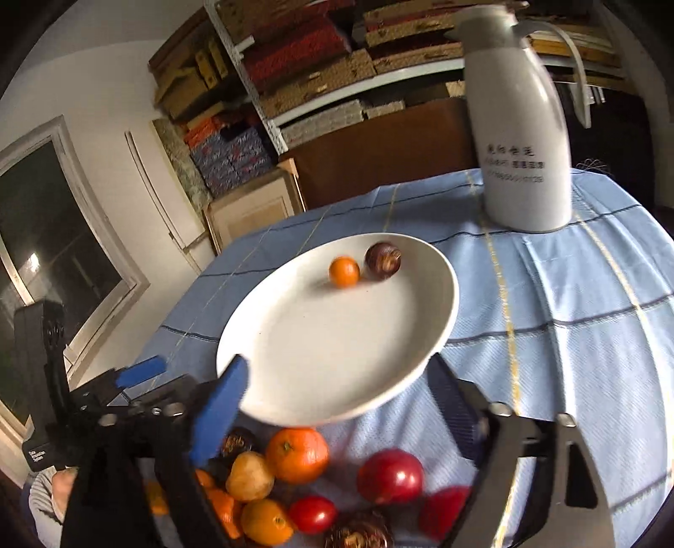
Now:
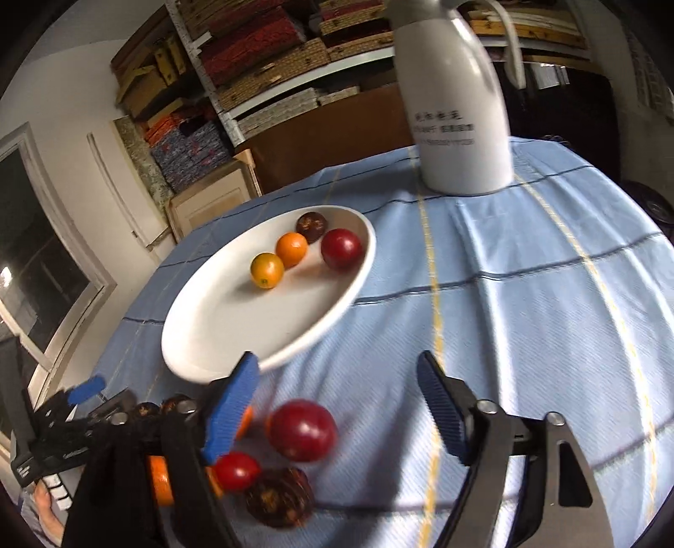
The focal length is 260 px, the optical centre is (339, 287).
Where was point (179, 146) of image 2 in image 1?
[220, 151]
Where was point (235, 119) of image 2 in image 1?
[279, 127]
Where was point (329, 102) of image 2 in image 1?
[376, 116]
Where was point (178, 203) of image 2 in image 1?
[217, 208]
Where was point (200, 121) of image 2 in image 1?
[242, 126]
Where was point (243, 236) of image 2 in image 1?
[304, 257]
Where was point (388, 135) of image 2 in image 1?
[434, 153]
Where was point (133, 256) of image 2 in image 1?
[169, 257]
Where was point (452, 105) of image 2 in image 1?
[525, 141]
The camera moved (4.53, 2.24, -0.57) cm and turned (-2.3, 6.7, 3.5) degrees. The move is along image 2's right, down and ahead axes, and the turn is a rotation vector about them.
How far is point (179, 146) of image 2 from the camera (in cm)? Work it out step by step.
Same point in image 1: (220, 151)
Lens distortion: too large to triangulate
Depth by eye ≈ 112.1 cm
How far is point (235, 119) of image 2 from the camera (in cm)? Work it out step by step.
Same point in image 1: (279, 127)
Lens distortion: too large to triangulate
Depth by eye ≈ 99.6 cm
